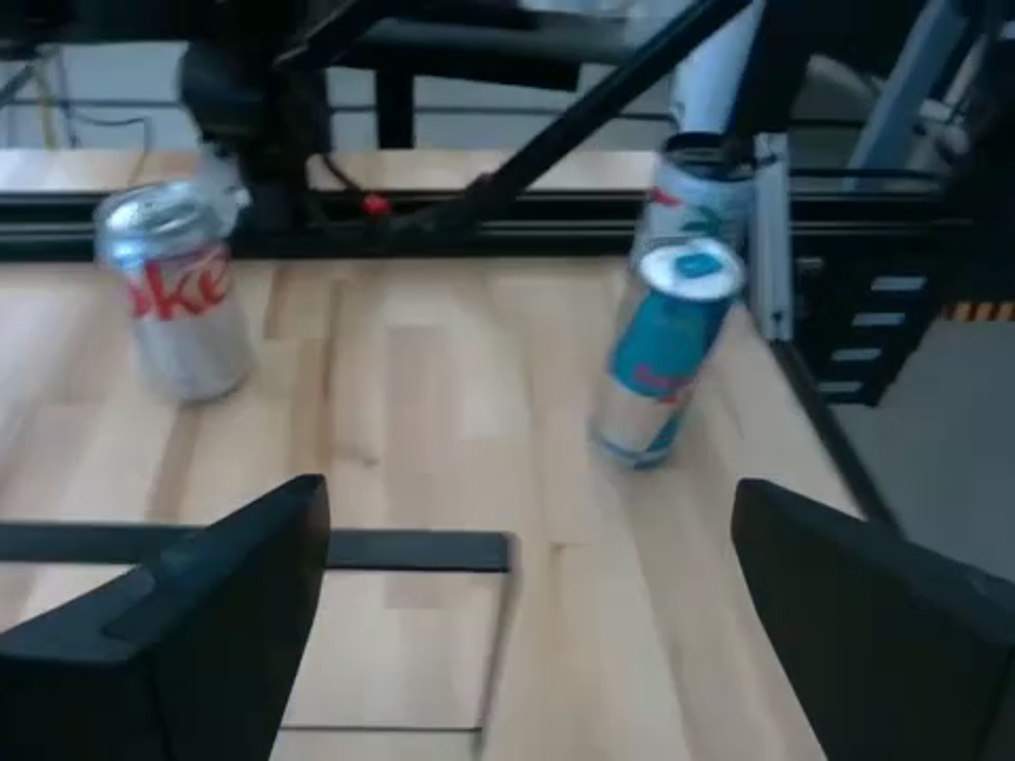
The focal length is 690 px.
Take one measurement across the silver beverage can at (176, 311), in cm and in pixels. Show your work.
Actual span ≈ 12.7 cm
Edges: (150, 187), (196, 400)
Span in the image = √((196 − 150)² + (400 − 187)²) = 218 px
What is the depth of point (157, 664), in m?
0.058
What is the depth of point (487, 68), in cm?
82.2
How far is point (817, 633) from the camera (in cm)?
8.5
